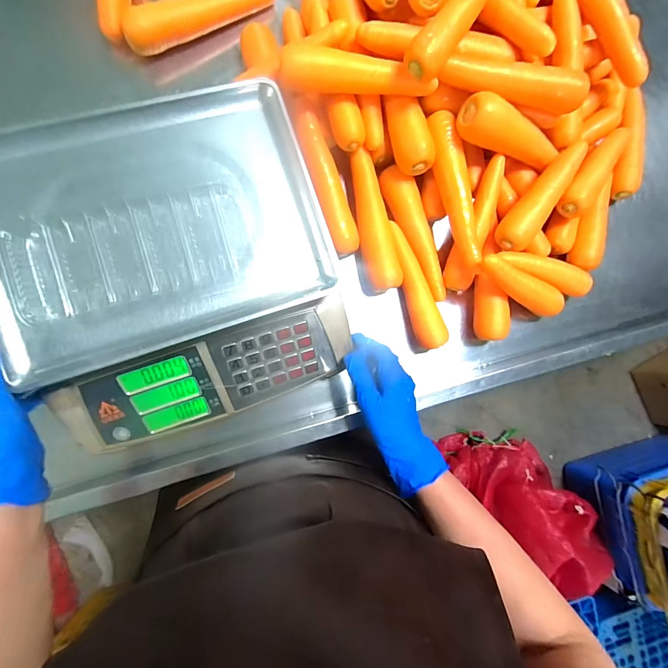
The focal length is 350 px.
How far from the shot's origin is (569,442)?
4.812 feet

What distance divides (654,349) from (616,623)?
1155 millimetres

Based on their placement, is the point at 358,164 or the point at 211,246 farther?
the point at 358,164

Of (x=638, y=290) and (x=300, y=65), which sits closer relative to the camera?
(x=300, y=65)

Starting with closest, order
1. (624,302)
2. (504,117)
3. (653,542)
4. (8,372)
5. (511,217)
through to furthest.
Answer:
(8,372), (504,117), (511,217), (624,302), (653,542)

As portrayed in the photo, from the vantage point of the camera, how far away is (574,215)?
1.643 ft

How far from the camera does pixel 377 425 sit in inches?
15.08

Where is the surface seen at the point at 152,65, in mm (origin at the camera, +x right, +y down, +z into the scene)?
(-259, -384, 504)

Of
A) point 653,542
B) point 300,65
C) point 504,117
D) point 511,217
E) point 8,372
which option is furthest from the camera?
point 653,542

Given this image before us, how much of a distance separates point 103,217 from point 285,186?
18.9cm

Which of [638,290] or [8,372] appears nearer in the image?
[8,372]

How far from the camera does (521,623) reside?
0.298 m

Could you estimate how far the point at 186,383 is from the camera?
1.356ft

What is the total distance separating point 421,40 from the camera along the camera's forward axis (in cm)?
38.7

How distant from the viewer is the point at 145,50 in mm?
465

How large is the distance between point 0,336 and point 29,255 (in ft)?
0.268

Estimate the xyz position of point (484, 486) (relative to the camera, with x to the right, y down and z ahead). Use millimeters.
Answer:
(518, 525, 1213)

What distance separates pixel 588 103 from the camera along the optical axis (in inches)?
22.27

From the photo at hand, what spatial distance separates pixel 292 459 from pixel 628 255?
2.057 feet

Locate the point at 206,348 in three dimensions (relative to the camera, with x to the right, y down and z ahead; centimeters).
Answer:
(-14.4, 1.6, 39.5)

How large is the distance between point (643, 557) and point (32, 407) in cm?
167.5

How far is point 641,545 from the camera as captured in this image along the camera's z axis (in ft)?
3.773

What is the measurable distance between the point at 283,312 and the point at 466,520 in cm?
28.7
